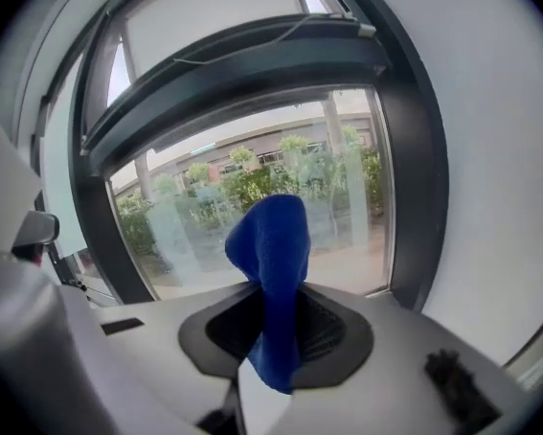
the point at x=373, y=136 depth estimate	266 mm
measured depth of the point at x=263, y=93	238 mm
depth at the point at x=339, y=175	330 mm
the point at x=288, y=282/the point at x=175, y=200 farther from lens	the point at x=175, y=200
